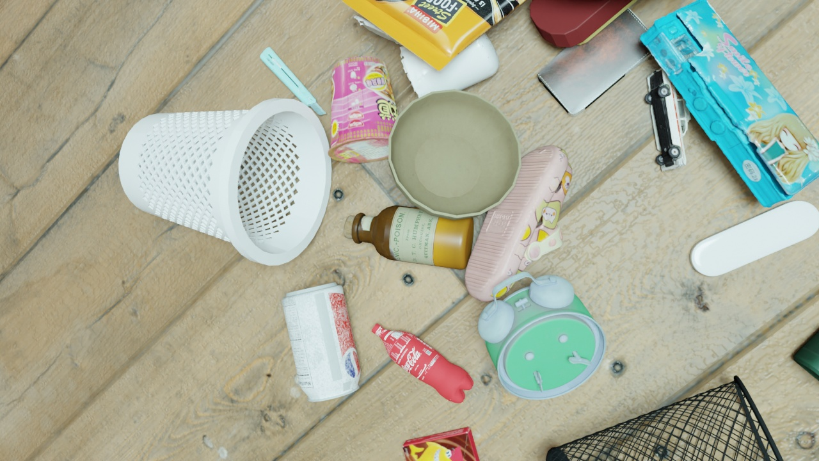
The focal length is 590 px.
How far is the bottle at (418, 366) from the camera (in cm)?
72.8
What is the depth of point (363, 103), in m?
0.675
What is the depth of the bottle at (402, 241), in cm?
71.9
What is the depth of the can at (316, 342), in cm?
74.1
